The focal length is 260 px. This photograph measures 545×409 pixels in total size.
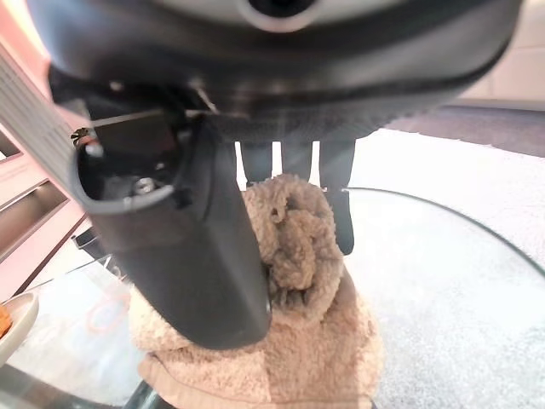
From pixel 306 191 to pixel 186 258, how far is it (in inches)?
1.77

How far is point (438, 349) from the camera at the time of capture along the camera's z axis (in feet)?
1.394

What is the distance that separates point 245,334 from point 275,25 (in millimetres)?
80

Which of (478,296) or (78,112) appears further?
(478,296)

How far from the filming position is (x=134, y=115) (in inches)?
2.01

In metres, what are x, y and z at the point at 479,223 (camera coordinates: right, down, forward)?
(0.462, 0.024, 0.574)

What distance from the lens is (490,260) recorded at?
0.497 meters

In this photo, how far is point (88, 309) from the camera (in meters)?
0.335

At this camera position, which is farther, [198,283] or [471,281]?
[471,281]

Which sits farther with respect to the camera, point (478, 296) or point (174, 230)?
point (478, 296)

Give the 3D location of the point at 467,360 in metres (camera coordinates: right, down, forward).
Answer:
(0.303, 0.229, 0.395)

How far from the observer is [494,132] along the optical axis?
799 millimetres

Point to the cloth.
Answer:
(290,282)

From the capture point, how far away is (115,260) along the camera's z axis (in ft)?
0.200

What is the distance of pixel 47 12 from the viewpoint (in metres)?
0.040

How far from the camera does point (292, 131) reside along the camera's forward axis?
71mm

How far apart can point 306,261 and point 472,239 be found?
0.631 m

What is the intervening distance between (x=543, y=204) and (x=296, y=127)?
0.736 meters
